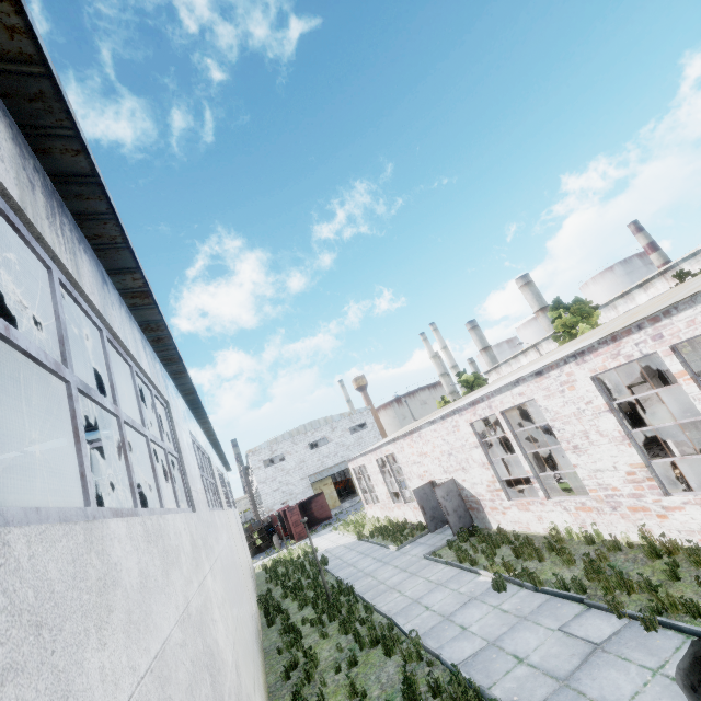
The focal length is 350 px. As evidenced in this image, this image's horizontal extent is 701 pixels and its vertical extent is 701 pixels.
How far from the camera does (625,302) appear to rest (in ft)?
126

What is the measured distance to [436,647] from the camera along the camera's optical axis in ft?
27.4

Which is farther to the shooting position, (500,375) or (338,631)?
(500,375)

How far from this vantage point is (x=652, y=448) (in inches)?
599

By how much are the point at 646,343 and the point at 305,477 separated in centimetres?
4490

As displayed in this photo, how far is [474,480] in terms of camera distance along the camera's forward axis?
1491 cm

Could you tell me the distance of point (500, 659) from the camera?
7.08 meters

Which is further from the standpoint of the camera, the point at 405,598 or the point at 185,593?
the point at 405,598

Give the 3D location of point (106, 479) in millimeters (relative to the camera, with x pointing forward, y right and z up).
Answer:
(17828, -12396, -6546)

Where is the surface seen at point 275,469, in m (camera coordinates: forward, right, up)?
(46.72, -10.00, -15.84)

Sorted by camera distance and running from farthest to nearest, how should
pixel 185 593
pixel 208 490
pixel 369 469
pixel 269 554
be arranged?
1. pixel 269 554
2. pixel 369 469
3. pixel 208 490
4. pixel 185 593

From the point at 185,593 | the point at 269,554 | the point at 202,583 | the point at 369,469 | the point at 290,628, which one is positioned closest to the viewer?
the point at 185,593

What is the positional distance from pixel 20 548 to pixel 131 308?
4.68 m

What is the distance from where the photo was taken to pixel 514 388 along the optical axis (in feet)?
38.1

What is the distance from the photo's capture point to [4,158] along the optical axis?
236 cm

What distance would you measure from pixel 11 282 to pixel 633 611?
11.3 meters

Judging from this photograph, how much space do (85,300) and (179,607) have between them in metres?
3.12

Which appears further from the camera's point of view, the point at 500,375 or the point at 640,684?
the point at 500,375

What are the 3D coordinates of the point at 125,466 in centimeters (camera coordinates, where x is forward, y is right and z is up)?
(335, -215, -111)

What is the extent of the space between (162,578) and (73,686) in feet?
6.05

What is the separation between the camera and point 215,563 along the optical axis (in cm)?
672

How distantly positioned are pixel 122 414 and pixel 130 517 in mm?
1225

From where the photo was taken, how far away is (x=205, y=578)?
5.22 meters
